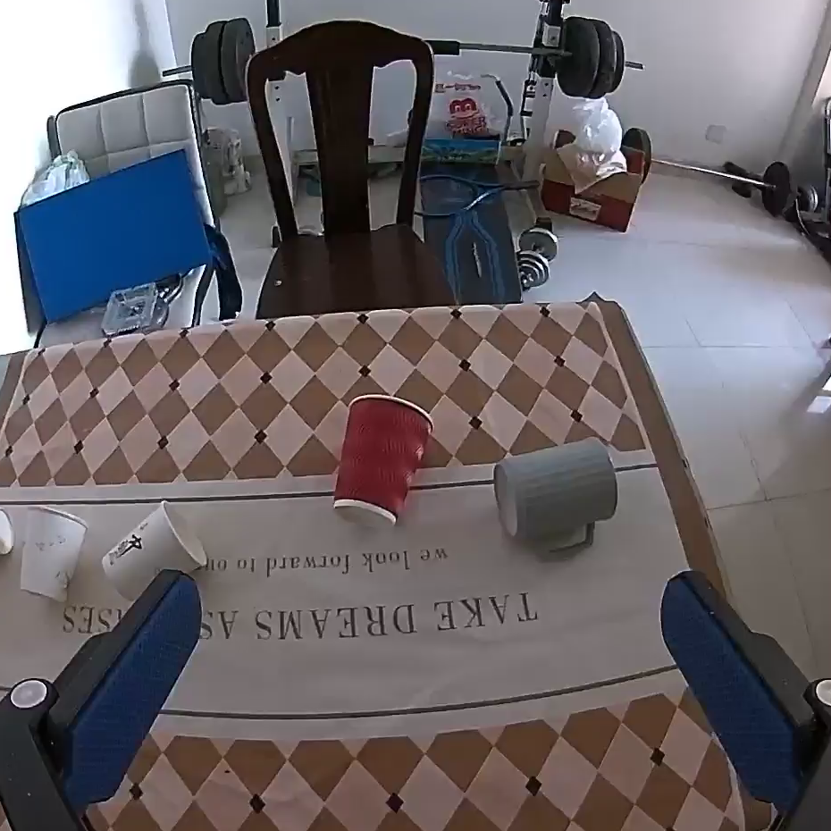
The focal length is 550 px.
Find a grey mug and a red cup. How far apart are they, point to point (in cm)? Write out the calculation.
Grey mug: at (557, 494), depth ≈ 50.0 cm
Red cup: at (382, 458), depth ≈ 52.6 cm
Offset across the image ≈ 16.6 cm
Depth offset = 52.6 - 50.0 = 2.6 cm
Distance = √(offset across the image² + depth offset²) = √(16.6² + 2.6²) = 16.8 cm
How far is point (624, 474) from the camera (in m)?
0.600
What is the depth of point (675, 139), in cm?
233.5
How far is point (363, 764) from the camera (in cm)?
41.7
